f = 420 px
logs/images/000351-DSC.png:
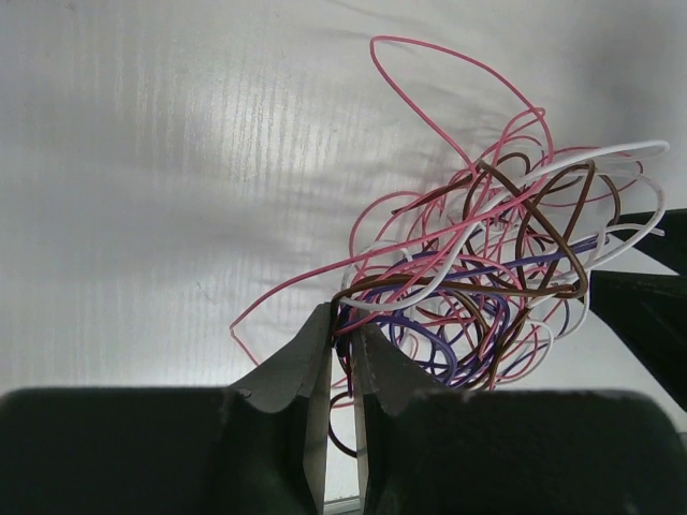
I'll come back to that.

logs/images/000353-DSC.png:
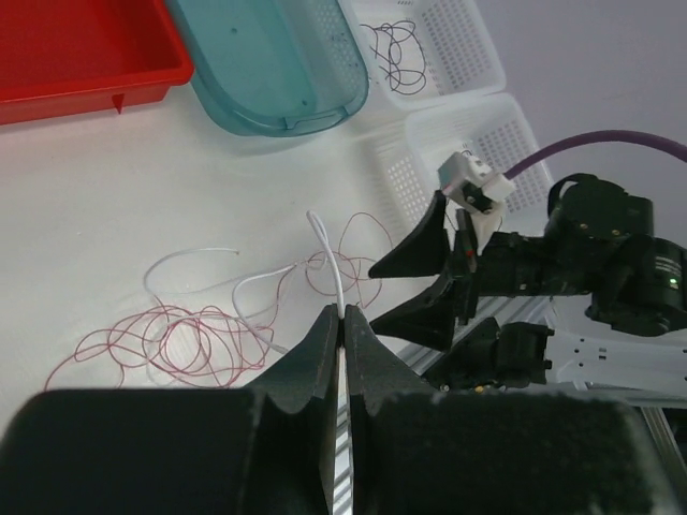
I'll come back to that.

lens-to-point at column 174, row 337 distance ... 46 centimetres.
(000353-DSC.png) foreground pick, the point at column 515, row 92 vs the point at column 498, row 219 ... The point at column 498, row 219.
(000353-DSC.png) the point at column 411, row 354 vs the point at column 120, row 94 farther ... The point at column 411, row 354.
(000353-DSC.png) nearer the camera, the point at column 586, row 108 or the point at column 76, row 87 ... The point at column 76, row 87.
